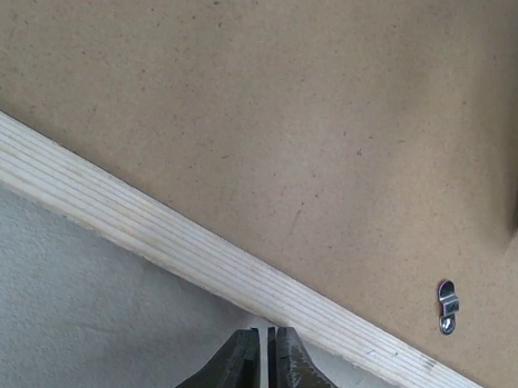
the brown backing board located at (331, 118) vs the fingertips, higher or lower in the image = higher
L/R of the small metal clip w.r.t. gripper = right
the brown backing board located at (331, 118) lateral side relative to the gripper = right
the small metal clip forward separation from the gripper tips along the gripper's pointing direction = 3 cm
